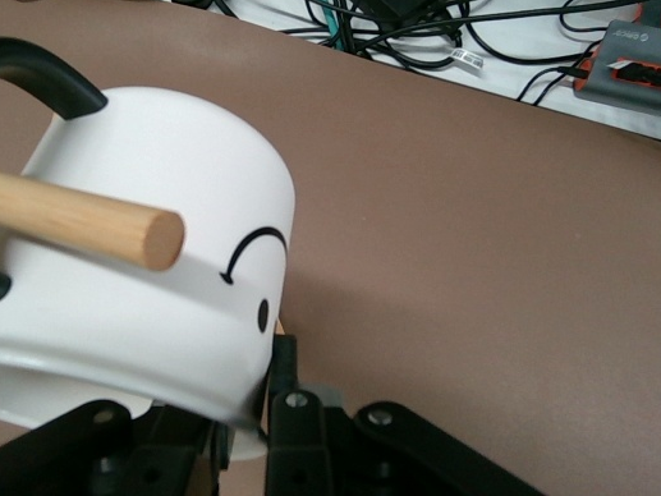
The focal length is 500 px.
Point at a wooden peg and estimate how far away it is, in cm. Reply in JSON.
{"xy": [65, 217], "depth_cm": 8.4}
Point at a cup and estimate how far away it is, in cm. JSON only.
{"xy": [148, 311], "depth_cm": 10.7}
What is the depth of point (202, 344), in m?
0.112
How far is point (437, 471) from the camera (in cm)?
9.2
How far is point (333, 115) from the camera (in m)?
0.447
